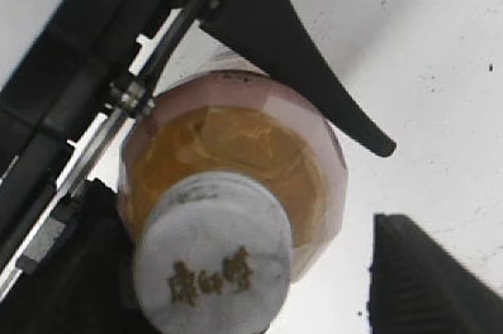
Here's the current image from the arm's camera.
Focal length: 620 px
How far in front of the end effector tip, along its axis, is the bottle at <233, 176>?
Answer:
1.5 cm
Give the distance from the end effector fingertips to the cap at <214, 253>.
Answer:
0.9 cm
